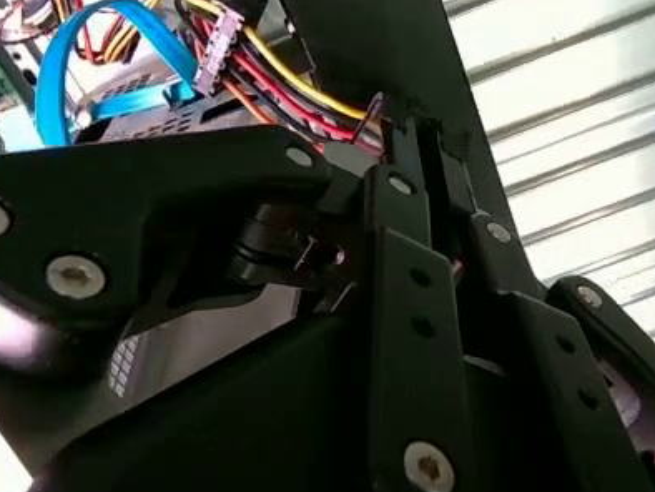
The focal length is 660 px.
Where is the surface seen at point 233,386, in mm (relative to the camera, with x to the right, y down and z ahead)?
(-10, 15, 74)

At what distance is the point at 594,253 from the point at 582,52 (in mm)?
142

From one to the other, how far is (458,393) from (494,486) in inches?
0.44

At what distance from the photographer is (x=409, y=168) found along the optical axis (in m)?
0.13

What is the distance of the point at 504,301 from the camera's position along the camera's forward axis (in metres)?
0.10

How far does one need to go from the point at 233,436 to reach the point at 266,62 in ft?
0.39

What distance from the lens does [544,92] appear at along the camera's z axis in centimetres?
35.9

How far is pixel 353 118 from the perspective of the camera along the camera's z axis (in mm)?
167

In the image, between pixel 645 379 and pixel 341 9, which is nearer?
pixel 645 379

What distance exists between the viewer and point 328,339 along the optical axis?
86 millimetres

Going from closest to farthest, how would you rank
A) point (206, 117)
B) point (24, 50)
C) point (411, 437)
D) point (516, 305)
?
point (411, 437) → point (516, 305) → point (206, 117) → point (24, 50)

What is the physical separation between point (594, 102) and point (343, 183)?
0.973 ft

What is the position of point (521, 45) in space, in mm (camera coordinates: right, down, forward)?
(105, -108, 342)

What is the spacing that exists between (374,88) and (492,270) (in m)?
0.07

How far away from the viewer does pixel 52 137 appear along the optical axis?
6.20 inches

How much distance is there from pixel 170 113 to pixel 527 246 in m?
0.26

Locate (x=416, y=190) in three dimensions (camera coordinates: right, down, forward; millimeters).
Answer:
(17, -11, 124)

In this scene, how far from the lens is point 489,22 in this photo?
334mm

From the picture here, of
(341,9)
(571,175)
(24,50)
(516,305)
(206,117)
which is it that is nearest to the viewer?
(516,305)

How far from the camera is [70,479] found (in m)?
0.06

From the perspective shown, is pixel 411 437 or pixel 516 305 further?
pixel 516 305

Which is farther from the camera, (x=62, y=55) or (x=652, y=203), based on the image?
(x=652, y=203)

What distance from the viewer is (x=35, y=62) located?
32.6cm
